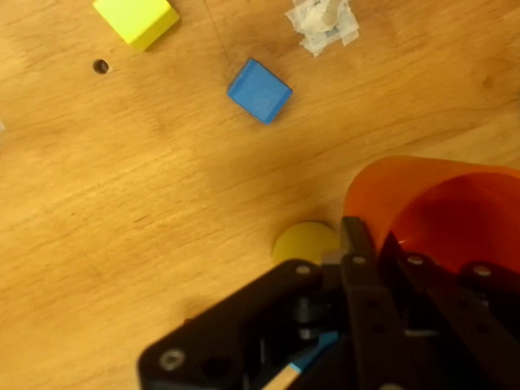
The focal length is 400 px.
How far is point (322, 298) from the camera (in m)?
0.121
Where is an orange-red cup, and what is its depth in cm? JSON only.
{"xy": [465, 213], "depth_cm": 22.0}
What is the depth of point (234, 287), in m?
0.340
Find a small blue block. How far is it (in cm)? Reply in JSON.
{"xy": [258, 91], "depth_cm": 25.5}
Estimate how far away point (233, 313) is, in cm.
10.0
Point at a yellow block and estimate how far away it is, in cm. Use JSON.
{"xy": [140, 18], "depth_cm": 23.0}
